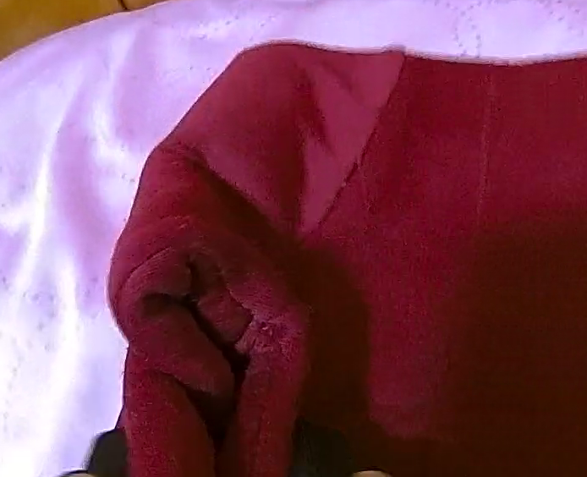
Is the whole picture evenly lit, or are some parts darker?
It is unevenly lit, with a bright left side and dark shadow toward the lower right.
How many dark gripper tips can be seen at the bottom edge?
Two
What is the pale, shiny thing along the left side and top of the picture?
It looks like a smooth, satiny white or pale lavender cloth spread under the other item.
Depth check: which is nearer the camera, pixel (564, 128) or pixel (515, 401)? Answer in a sentence.
When pixel (564, 128) and pixel (515, 401) are compared by distance to the camera, the closer is pixel (515, 401).
So how far away from us is the dark red fleece garment @ (564, 243) in this picture? Answer in a sentence.
By my estimate, the dark red fleece garment @ (564, 243) is 14.2 centimetres from the camera.
